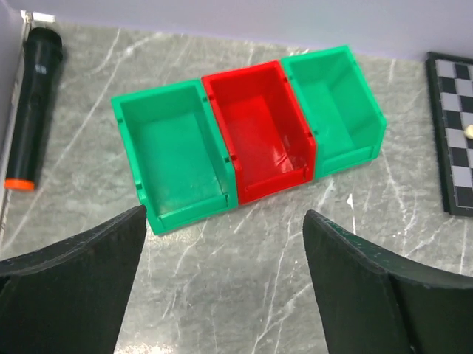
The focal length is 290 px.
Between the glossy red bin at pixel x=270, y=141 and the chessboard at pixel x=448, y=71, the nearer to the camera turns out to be the glossy red bin.
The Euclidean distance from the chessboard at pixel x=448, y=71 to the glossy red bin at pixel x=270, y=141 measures 38.5 centimetres.
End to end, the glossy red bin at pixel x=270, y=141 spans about 18.0 centimetres.
